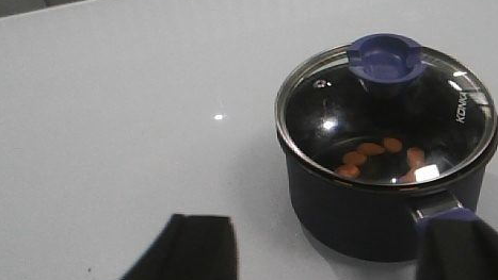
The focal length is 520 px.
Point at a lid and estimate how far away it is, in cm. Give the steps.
Position in the image: (392, 88)
Edges: (276, 110), (494, 110)
Apparent span = 494 − 276 = 218 px
Actual span ≈ 16.8 cm
Depth = focal length × actual span / apparent span = 520 × 16.8 / 218 = 40.1 cm
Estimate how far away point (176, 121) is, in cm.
56.1
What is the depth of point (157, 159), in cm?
51.5
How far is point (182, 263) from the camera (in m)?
0.09
